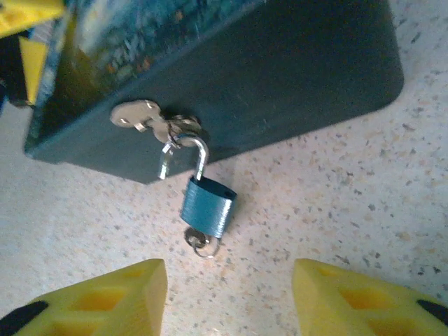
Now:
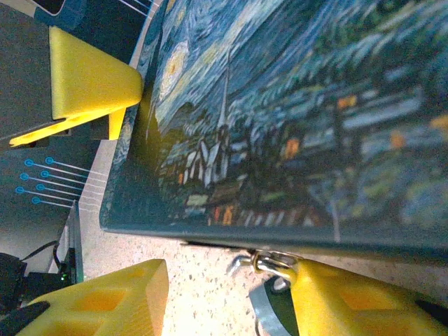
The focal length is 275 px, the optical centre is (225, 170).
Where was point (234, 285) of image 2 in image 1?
[160, 208]
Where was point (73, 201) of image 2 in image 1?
out of view
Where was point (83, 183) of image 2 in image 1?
out of view
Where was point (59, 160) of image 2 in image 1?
out of view
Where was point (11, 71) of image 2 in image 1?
out of view
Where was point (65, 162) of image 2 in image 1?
out of view
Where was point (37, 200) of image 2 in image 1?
out of view
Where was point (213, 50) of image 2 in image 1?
out of view
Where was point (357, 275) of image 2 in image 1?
on the gripper
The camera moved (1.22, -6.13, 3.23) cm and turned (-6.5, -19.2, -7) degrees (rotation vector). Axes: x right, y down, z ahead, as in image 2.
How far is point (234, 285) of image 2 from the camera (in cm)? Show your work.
Match in image 1: (160, 208)
Lens distortion: small
Corrected for the turn = (160, 208) rotated by (6.5, 19.2, 7) degrees = (251, 173)
Shift in y = 173 - 285 = -112 px
Pixels from centre = 173 - 170 = 3 px
Depth = (focal length * move down - pixels from centre * move ahead) / shift = (275 * (-6.13) - 3 * 3.23) / (-112) = (-1685.75 - 9.69) / (-112) = -1695.44 / (-112) = 15.1 cm
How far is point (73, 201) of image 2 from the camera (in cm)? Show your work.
Match in image 1: out of view, so can't triangulate
Depth by eye ~ 74.0 cm
